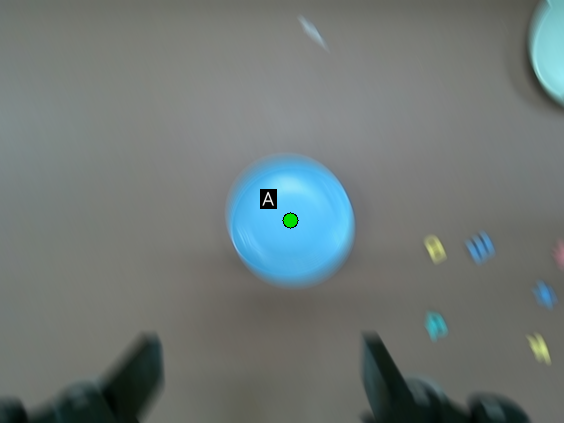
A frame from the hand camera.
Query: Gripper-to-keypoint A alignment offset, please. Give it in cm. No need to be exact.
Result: 2 cm right and 2 cm up
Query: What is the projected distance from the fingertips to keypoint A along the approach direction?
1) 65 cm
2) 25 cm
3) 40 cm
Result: 3)
